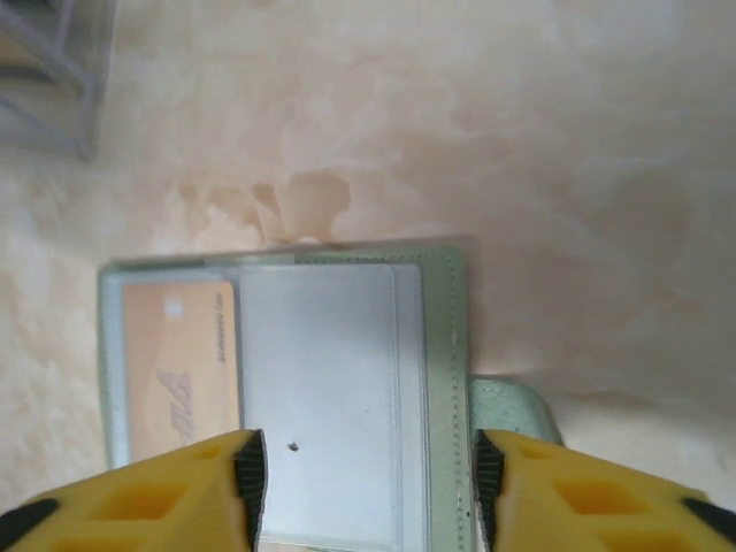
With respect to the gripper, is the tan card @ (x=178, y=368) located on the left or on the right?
Relative to the gripper, the tan card @ (x=178, y=368) is on the left.
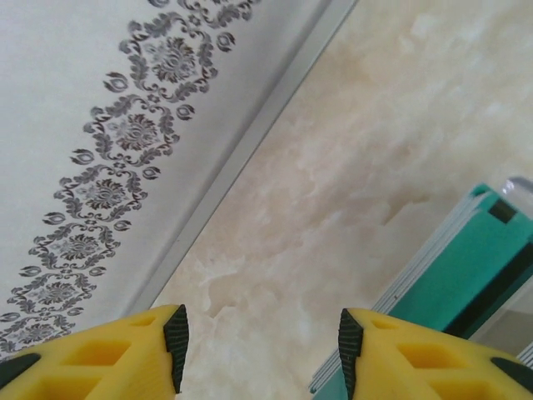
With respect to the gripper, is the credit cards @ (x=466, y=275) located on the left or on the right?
Relative to the gripper, the credit cards @ (x=466, y=275) is on the right.
